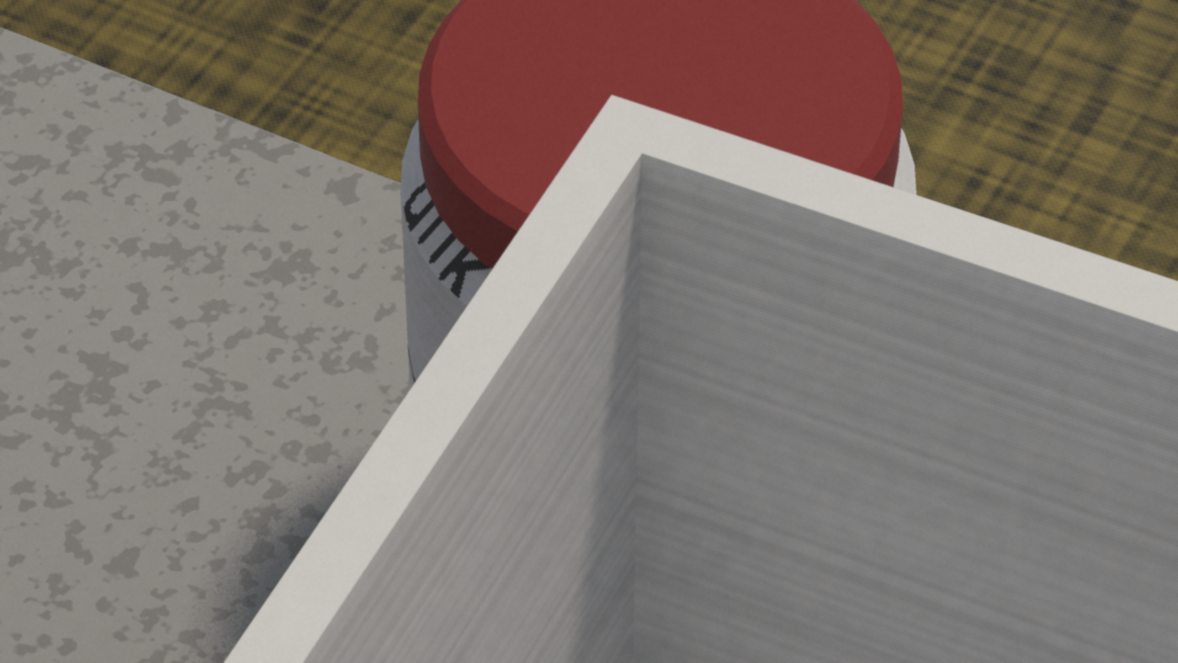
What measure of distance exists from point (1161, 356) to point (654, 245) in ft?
0.217

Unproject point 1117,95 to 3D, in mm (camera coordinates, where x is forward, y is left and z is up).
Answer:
(1622, -219, 98)

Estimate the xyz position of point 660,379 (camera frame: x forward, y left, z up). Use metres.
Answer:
(0.504, -0.009, -0.006)

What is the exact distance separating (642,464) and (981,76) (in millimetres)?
1129

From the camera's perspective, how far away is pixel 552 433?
479 mm

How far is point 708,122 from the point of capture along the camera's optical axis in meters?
0.562

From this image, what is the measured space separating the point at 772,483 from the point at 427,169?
8.7cm

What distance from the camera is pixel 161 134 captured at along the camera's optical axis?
2.371 feet

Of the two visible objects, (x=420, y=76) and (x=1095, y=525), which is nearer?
(x=1095, y=525)

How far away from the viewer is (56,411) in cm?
67.6

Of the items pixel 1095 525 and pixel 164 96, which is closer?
pixel 1095 525

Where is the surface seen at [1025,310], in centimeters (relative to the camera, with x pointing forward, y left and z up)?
(46.5, -5.2, 0.2)

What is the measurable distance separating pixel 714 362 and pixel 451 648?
0.054 m

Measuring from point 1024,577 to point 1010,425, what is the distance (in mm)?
27

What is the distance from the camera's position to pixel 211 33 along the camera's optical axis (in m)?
1.647

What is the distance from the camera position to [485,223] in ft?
1.818

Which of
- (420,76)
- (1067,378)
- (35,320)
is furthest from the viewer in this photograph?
(35,320)

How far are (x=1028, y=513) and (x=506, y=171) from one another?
4.07 inches

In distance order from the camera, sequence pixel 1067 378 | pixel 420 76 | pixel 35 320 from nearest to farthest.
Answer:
pixel 1067 378
pixel 420 76
pixel 35 320

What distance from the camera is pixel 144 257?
70.1cm

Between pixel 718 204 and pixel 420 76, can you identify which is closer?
pixel 718 204

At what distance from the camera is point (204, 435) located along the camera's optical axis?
67.2cm

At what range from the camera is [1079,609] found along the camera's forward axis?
0.498 metres
